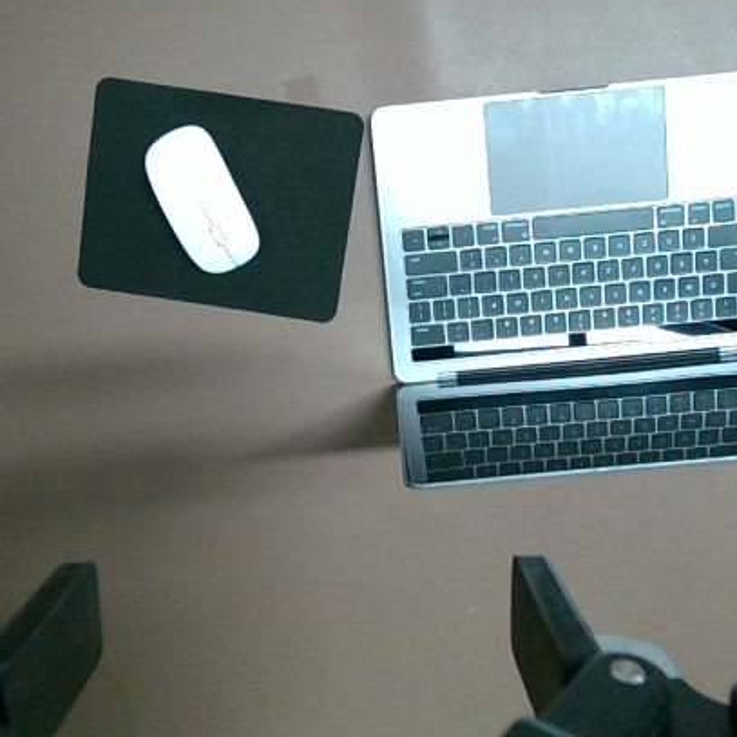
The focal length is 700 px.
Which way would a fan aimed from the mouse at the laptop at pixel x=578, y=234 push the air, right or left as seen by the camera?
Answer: Right.
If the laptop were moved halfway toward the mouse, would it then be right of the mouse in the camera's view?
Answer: Yes.
